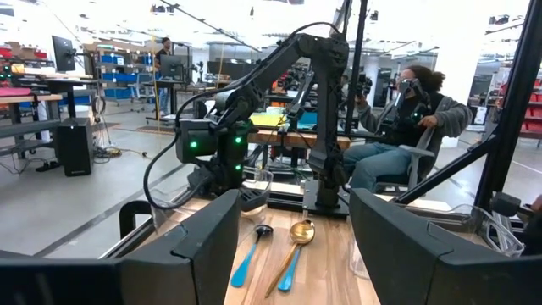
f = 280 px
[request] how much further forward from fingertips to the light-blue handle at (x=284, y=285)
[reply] 9.8 in
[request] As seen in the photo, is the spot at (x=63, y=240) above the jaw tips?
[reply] no
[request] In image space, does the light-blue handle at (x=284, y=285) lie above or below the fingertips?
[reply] below
